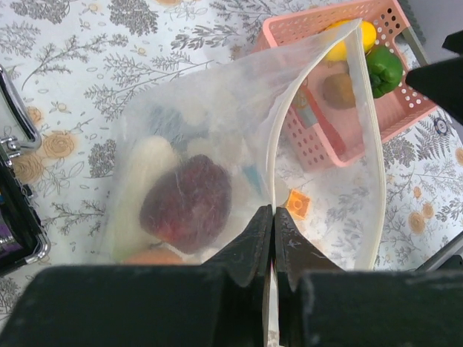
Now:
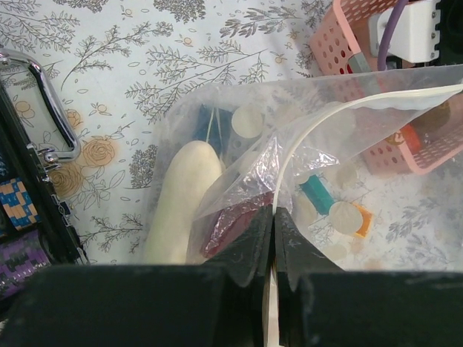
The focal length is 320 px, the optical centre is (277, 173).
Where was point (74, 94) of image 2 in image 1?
[35, 93]
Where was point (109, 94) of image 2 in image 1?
[69, 94]
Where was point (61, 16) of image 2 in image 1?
[22, 26]
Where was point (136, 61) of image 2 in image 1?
[94, 66]
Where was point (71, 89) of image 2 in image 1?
[32, 89]
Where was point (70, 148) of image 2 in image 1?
[31, 140]
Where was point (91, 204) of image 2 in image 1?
[51, 191]
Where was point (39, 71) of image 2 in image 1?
[1, 72]
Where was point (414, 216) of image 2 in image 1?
[348, 202]
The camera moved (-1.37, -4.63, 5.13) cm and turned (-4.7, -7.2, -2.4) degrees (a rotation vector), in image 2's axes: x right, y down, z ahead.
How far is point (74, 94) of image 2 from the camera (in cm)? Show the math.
Match in image 1: (35, 93)
Lens distortion: small
Corrected for the turn = (35, 93) rotated by (4.7, 7.2, 2.4) degrees = (92, 63)
Parallax in y = 63 - 94 = -31 px
Pixels from centre = 63 - 173 = -110 px
Depth = (focal length · move down - pixels from centre · move ahead) / parallax = (320 · (-4.63) - (-110) · 5.13) / (-31) = (-1481.6 - (-564.3)) / (-31) = -917.3 / (-31) = 29.6 cm
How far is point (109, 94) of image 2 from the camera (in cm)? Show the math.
Match in image 1: (69, 94)
Lens distortion: small
Corrected for the turn = (69, 94) rotated by (4.7, 7.2, 2.4) degrees = (122, 65)
Parallax in y = 65 - 94 = -29 px
Pixels from centre = 65 - 173 = -108 px
Depth = (focal length · move down - pixels from centre · move ahead) / parallax = (320 · (-4.63) - (-108) · 5.13) / (-29) = (-1481.6 - (-554.04)) / (-29) = -927.56 / (-29) = 32.0 cm
